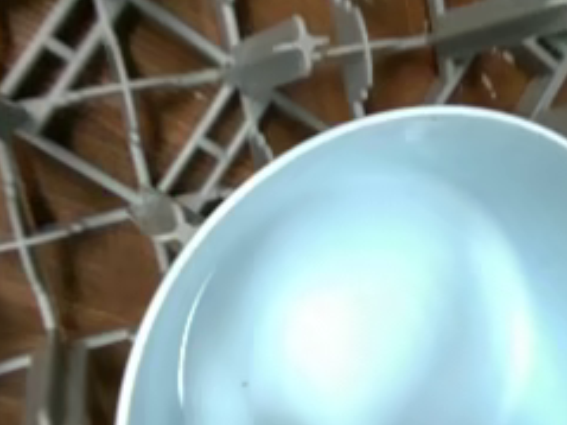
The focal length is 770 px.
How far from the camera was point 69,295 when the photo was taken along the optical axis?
25.9 centimetres

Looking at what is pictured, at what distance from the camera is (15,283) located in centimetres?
25.6

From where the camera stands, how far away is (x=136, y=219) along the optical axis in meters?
0.252

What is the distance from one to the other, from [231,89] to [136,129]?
0.032 metres

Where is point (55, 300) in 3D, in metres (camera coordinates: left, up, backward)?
(0.071, -0.028, -0.258)

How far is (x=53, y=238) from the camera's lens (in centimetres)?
25.4

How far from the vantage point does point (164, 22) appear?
25.0cm

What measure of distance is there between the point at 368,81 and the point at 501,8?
2.08 inches

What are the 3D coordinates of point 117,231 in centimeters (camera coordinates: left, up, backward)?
(5.2, -0.6, -25.9)

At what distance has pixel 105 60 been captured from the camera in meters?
0.250

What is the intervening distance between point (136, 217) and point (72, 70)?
4.7 cm

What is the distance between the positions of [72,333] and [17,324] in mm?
16

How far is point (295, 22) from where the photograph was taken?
0.605ft

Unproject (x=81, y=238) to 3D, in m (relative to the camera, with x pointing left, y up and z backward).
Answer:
(0.062, -0.009, -0.257)

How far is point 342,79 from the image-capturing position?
26.8cm

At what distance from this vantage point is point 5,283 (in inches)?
10.06
